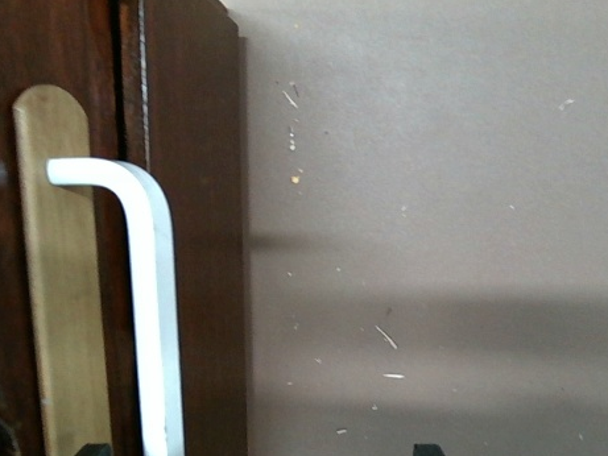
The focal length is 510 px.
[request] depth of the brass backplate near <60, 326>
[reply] Approx. 15.0 centimeters
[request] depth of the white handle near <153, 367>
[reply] Approx. 14.8 centimeters
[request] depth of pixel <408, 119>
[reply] Approx. 27.9 centimeters
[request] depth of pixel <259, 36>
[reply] Approx. 29.5 centimeters
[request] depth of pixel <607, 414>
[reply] Approx. 26.6 centimeters
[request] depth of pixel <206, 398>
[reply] Approx. 24.1 centimeters
